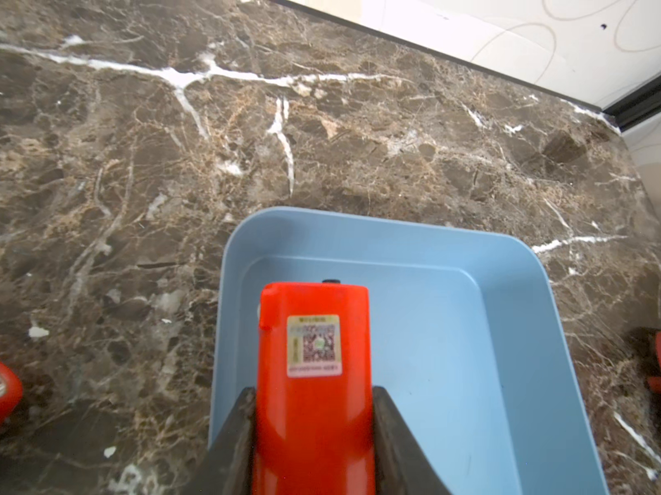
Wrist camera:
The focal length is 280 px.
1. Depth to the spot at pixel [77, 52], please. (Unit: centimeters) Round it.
15 cm
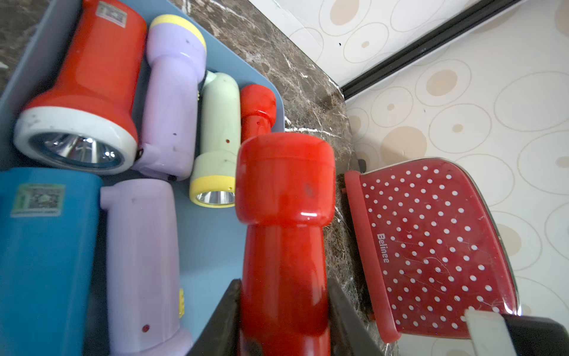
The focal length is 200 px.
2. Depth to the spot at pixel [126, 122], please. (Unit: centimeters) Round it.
12 cm
